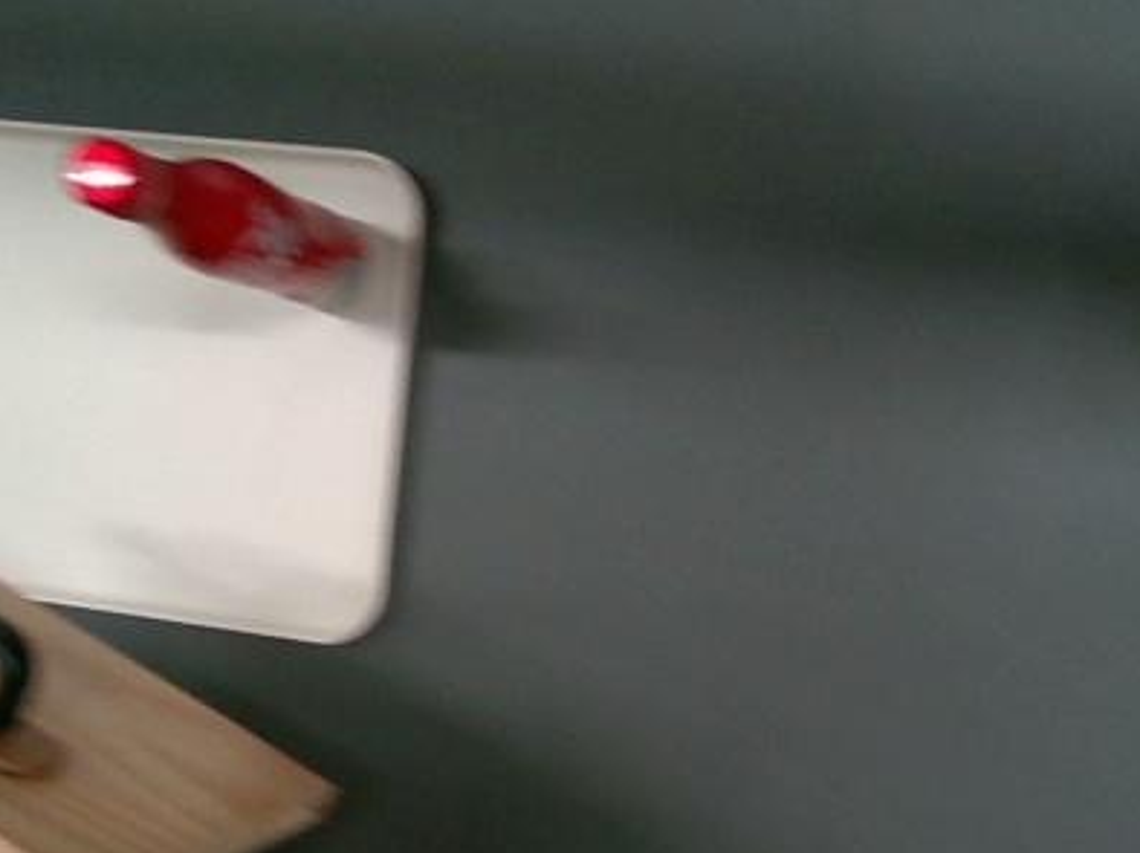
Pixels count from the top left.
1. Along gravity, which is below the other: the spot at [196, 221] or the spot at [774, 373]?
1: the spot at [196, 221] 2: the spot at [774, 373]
2
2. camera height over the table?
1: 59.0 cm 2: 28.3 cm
1
